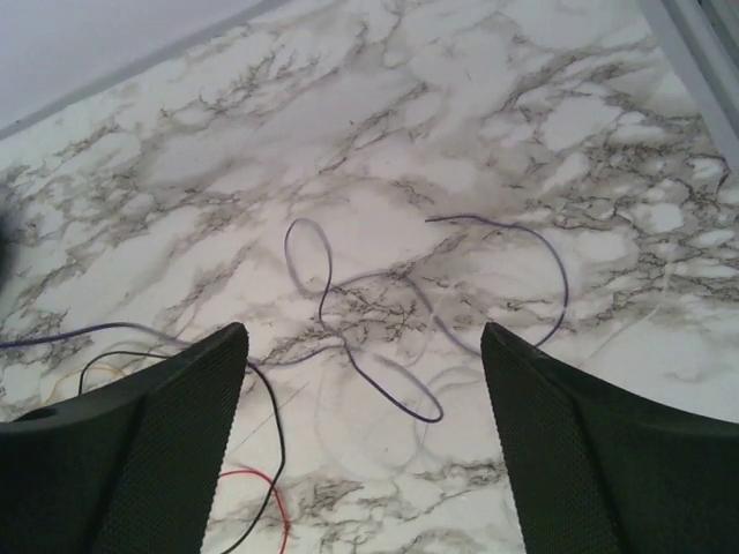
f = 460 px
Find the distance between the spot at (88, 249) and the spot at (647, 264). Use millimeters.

Around 525 mm.

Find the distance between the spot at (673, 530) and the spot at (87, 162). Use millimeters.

Around 621 mm.

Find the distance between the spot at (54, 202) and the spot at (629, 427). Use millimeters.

Around 624 mm.

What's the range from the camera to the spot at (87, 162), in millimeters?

Around 525 mm.

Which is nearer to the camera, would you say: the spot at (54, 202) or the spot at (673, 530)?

The spot at (673, 530).

